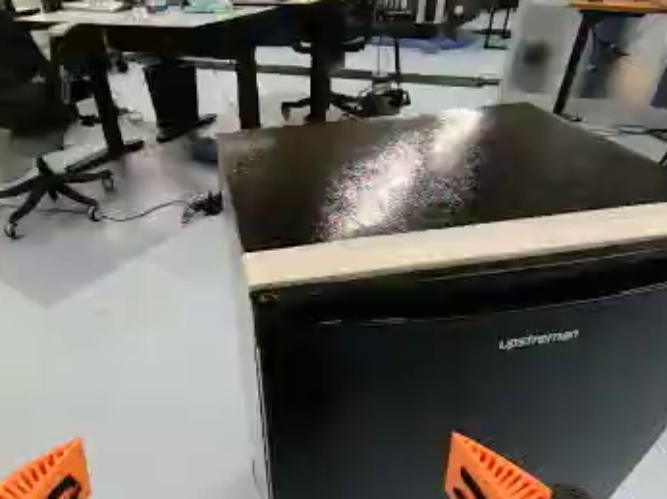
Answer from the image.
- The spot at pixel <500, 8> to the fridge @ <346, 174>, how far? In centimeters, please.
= 641.6
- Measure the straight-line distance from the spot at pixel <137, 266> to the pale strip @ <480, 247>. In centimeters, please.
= 168.8
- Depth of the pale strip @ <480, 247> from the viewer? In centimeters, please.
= 40.0
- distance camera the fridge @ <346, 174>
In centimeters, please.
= 52.6
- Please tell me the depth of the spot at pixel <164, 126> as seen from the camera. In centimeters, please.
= 339.7
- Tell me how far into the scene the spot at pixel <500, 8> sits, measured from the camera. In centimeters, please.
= 613.4
